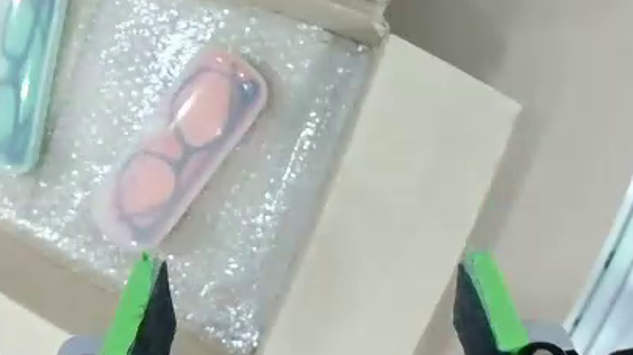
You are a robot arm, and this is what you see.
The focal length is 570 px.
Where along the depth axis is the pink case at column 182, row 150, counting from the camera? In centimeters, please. That's 42.5 centimeters.
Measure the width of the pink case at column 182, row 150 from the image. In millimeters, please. Something like 55 millimeters.
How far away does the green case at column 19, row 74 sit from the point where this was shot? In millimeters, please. Roughly 434 millimeters from the viewpoint.
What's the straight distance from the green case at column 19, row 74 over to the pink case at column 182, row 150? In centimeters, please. roughly 15.6 centimeters
